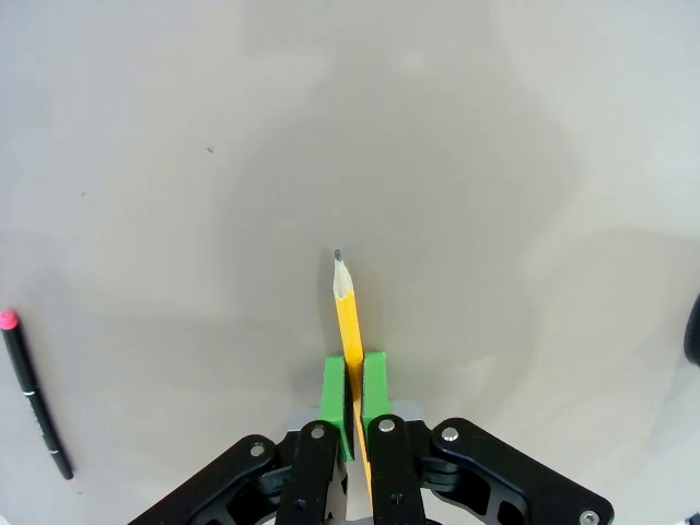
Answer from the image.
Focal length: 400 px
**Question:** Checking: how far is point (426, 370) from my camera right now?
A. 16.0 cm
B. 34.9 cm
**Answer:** A

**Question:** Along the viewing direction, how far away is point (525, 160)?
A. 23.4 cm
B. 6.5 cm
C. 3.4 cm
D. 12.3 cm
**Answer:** D

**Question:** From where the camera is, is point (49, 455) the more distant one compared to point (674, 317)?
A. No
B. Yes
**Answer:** B

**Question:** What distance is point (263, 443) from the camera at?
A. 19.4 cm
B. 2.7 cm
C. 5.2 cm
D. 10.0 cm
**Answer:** D

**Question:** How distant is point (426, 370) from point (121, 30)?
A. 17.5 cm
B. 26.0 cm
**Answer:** A

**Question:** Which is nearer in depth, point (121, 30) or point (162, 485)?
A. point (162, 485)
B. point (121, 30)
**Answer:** B

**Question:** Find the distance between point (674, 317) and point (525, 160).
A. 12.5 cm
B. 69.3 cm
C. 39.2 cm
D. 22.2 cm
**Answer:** A

